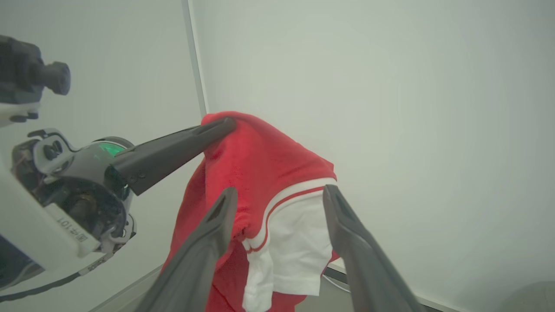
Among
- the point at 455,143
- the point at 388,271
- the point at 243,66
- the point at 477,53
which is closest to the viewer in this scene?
the point at 388,271

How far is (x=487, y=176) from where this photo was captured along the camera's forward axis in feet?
1.442

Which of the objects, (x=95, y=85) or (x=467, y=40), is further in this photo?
(x=95, y=85)

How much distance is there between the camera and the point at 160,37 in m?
0.716

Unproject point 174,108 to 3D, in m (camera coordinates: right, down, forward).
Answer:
(-0.384, -0.236, 0.793)

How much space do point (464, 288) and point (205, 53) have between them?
109.7 centimetres

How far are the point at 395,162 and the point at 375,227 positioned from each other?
20.9cm

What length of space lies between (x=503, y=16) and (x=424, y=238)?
50.2 centimetres

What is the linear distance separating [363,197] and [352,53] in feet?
1.272

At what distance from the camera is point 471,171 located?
453mm

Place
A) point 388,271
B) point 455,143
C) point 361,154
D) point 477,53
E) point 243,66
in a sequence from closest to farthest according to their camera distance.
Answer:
point 388,271 → point 477,53 → point 455,143 → point 361,154 → point 243,66

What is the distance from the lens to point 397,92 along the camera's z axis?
48.9 centimetres

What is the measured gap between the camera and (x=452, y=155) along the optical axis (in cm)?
46.5

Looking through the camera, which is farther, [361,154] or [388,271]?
[361,154]

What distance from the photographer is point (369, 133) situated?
0.555m

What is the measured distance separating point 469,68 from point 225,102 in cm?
71.4

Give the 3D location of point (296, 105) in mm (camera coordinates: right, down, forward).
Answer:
(60, -205, 652)

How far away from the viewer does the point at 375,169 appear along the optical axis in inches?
22.67

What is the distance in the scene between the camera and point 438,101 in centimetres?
44.9

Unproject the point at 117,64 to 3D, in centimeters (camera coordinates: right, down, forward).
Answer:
(-48.7, -32.9, 63.6)

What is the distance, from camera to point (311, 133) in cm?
65.4

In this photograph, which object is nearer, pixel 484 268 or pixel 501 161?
pixel 501 161

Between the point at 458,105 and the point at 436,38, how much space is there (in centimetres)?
14.3
